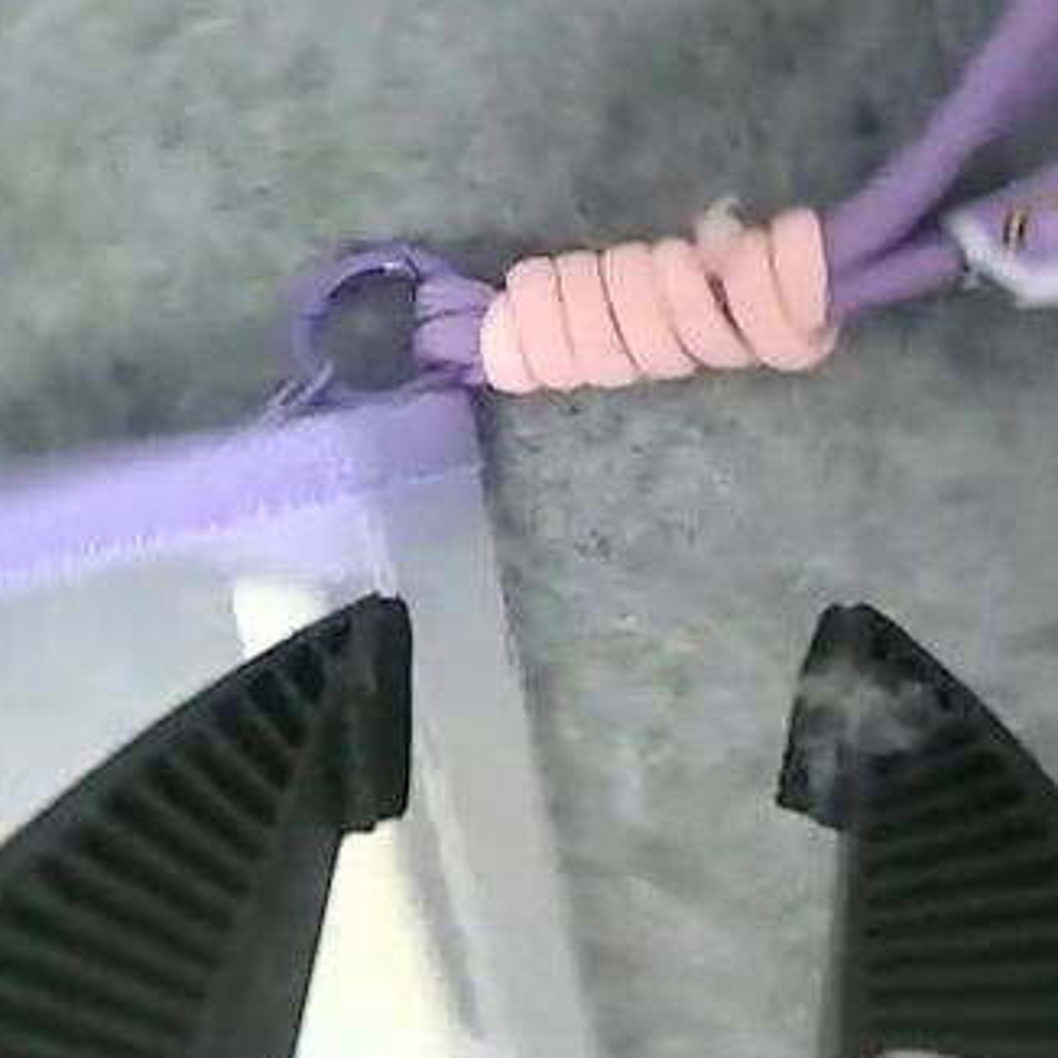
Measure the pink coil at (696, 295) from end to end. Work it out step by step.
Physical size ≈ 4.0 cm
Opposite edges: (487, 314), (827, 284)
Size in the image = sqrt((827 - 487)^2 + (314 - 284)^2) = 341 px
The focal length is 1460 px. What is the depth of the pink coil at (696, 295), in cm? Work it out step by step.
Depth = focal length * physical size / size in the image = 1460 * 4.0 / 341 = 17.1 cm
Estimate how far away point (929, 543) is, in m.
0.176
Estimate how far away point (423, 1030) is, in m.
0.183
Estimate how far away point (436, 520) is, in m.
0.178
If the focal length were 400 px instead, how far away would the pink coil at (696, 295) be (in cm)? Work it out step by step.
Depth = focal length * physical size / size in the image = 400 * 4.0 / 341 = 4.7 cm
